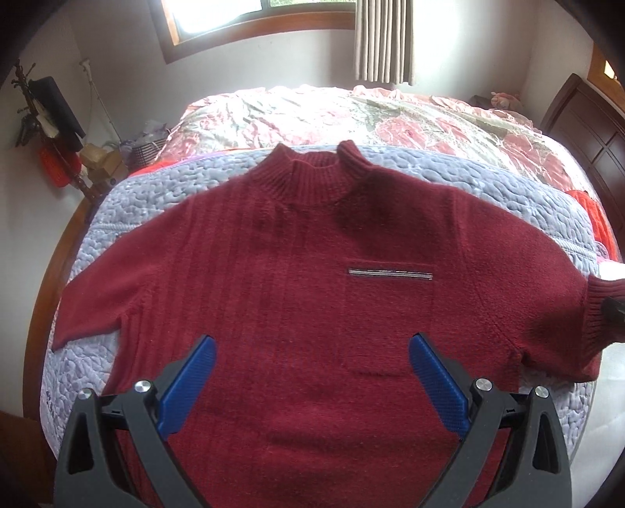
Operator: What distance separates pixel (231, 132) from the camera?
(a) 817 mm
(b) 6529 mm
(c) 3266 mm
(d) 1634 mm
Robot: a
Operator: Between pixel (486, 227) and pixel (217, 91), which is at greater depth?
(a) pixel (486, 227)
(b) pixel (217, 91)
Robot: b
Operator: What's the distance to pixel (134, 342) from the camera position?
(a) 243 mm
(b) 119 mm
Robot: a
